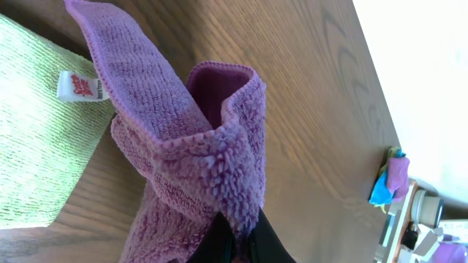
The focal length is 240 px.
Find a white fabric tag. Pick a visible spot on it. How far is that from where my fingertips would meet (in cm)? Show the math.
Where the fingertips would meet: pixel (233, 215), depth ≈ 9.5 cm
White fabric tag: pixel (75, 87), depth ≈ 14.9 cm
Forward = object depth - fingertip depth = 14.9 - 9.5 = 5.4 cm
Right of the fingertips ≈ -10.1 cm
Down from the fingertips ≈ -6.2 cm
Straight-line distance = √(forward² + right² + down²) = √(5.4² + (-10.1)² + (-6.2)²) = 13.0 cm
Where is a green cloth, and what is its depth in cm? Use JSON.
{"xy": [33, 139], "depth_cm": 14.4}
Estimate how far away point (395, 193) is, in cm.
75.8
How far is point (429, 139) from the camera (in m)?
0.84
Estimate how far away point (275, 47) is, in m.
0.34
